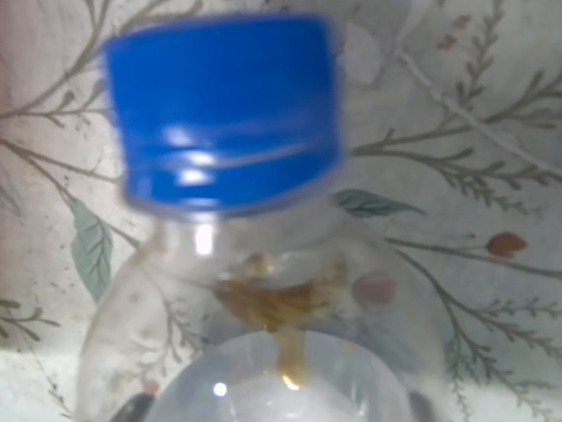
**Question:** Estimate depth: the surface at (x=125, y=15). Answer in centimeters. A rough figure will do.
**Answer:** 8 centimeters

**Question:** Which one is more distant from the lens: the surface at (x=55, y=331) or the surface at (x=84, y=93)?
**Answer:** the surface at (x=55, y=331)

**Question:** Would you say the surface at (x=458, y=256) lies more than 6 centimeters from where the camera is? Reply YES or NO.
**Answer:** YES

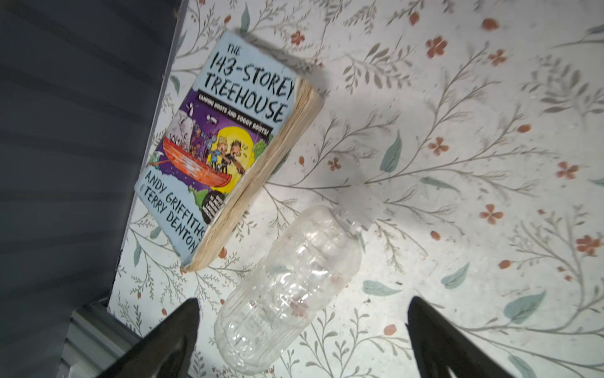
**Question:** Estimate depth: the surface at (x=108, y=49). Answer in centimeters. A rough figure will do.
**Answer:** 26 centimeters

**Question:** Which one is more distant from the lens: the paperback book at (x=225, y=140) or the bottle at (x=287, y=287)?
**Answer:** the paperback book

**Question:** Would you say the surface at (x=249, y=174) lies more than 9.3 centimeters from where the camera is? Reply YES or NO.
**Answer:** YES

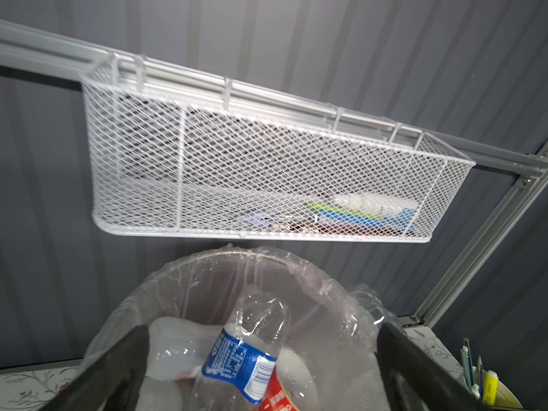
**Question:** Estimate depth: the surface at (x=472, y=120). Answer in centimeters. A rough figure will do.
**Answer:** 41 centimeters

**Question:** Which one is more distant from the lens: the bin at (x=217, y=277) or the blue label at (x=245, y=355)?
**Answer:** the bin

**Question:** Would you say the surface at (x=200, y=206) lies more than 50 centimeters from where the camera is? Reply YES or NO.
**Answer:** NO

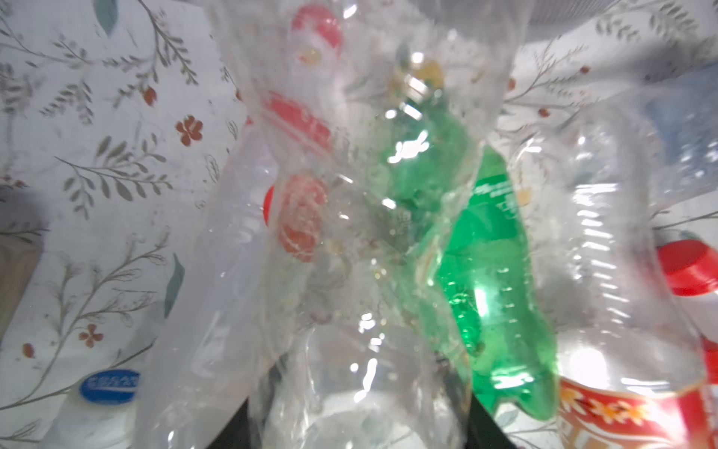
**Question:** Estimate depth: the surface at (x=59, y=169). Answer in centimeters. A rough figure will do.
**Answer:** 15 centimeters

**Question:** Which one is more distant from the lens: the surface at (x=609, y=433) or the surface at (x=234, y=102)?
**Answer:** the surface at (x=234, y=102)

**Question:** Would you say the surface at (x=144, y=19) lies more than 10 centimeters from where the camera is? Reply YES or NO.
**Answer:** YES

